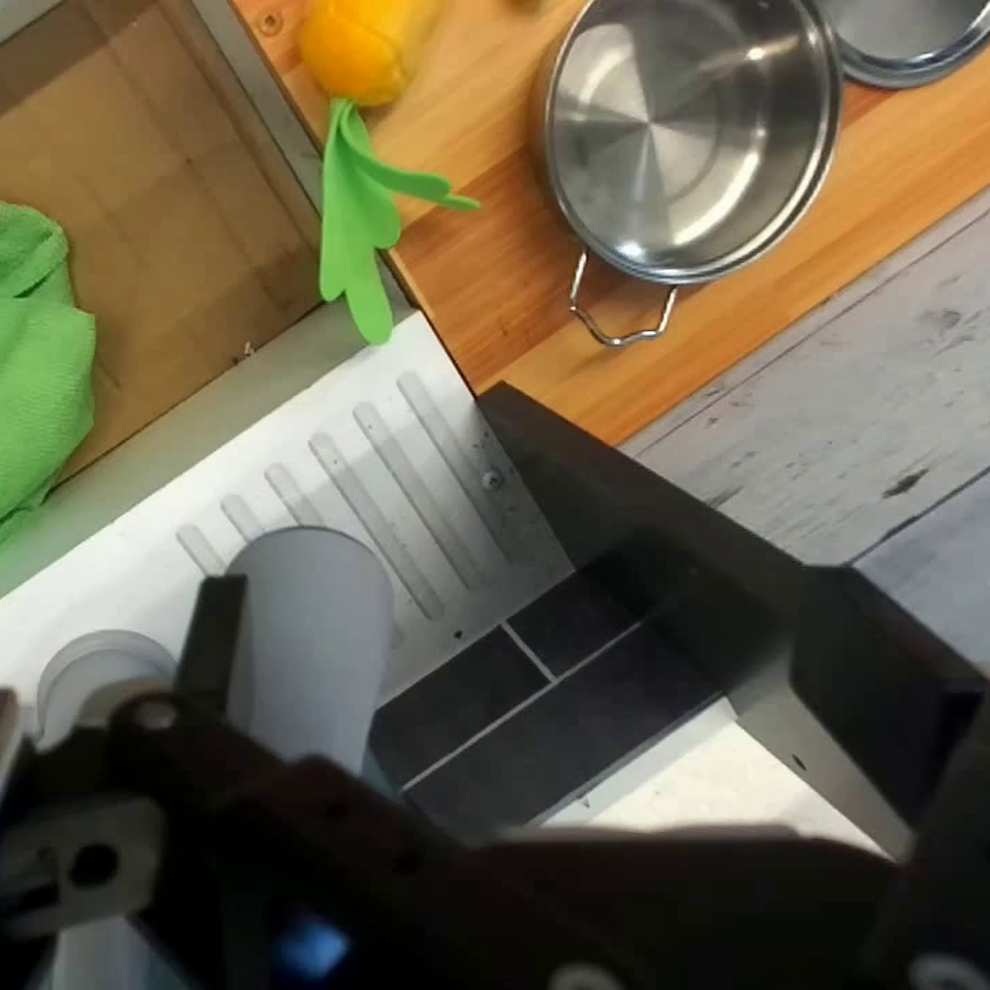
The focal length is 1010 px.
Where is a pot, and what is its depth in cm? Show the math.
Location: (692, 84)
Opposite edges: (545, 173), (824, 173)
Apparent size = 824 − 545 = 279 px
Physical size ≈ 9.1 cm
Depth = focal length × physical size / apparent size = 1010 × 9.1 / 279 = 32.9 cm
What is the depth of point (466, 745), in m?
0.323
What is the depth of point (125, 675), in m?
0.322
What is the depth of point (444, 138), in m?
0.317
